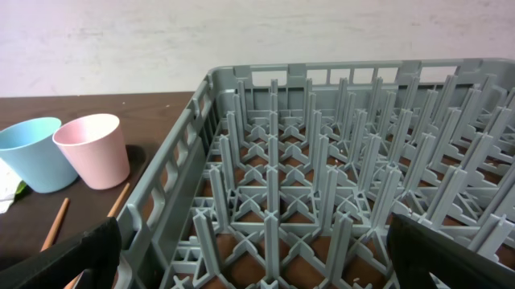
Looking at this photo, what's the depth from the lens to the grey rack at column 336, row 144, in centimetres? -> 38.4 centimetres or so.
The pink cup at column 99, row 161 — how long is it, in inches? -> 3.9 inches.
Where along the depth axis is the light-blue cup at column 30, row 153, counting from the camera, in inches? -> That's 12.1 inches.
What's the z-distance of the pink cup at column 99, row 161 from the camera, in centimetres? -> It's roughly 32.1 centimetres from the lens.
